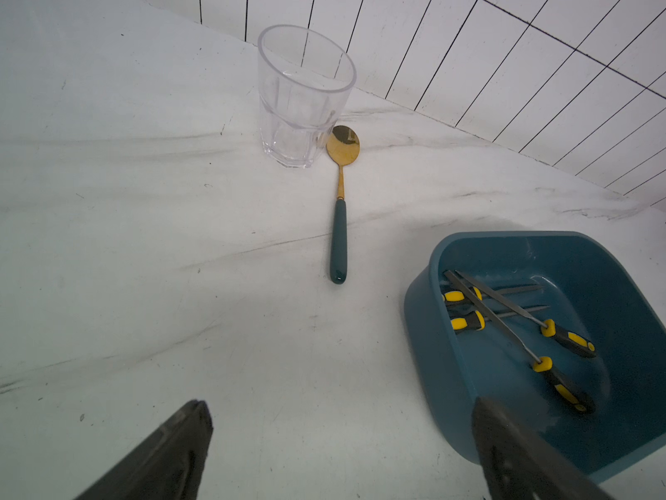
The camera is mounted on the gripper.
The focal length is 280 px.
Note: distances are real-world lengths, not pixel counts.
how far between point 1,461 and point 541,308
16.6 inches
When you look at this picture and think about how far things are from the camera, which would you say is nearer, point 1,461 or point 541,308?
Point 1,461
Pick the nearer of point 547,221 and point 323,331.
Point 323,331
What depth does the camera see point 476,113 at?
17.5 inches
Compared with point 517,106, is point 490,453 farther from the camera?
No
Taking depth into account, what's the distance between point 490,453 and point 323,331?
6.1 inches
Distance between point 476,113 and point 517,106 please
2.3 inches
